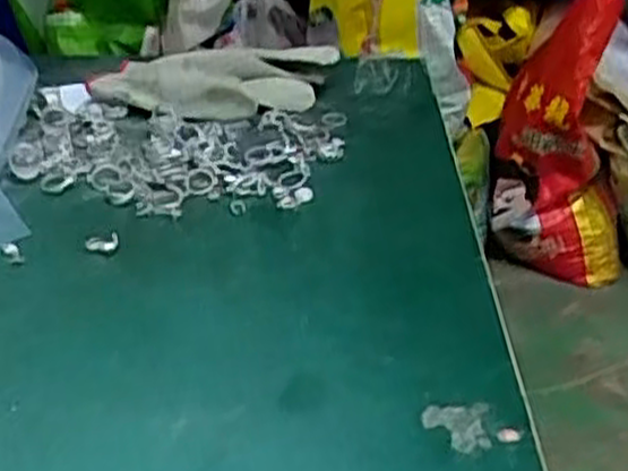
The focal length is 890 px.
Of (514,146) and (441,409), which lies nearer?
(441,409)

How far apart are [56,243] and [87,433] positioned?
16.4 centimetres

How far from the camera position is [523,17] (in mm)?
1834

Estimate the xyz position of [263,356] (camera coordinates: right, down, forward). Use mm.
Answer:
(-27, 64, 475)

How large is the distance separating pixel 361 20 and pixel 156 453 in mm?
1349

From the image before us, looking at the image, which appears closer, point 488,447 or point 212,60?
point 488,447

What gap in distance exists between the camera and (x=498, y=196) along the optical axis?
1.784 meters

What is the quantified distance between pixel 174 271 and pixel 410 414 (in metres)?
0.179

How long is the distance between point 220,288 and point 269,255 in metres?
0.045

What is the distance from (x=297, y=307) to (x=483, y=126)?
1.384 m

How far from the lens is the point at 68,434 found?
426 millimetres

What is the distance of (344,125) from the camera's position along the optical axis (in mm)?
707

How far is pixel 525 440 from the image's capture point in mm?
425

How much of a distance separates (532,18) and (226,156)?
1.359 metres

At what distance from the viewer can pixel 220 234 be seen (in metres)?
0.574

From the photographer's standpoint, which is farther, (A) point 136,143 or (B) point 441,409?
(A) point 136,143

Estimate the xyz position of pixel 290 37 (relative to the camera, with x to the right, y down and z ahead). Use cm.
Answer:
(-5.0, -42.0, 187.7)

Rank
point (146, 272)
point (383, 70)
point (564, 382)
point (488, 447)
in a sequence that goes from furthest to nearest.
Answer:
point (564, 382) → point (383, 70) → point (146, 272) → point (488, 447)

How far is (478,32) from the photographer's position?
5.884ft

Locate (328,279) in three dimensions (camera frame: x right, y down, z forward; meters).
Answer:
(0.009, 0.026, 0.535)

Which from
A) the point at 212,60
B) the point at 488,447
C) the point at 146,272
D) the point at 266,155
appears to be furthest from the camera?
the point at 212,60

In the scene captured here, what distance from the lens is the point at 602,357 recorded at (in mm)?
1644

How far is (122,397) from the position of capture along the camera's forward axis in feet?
1.473
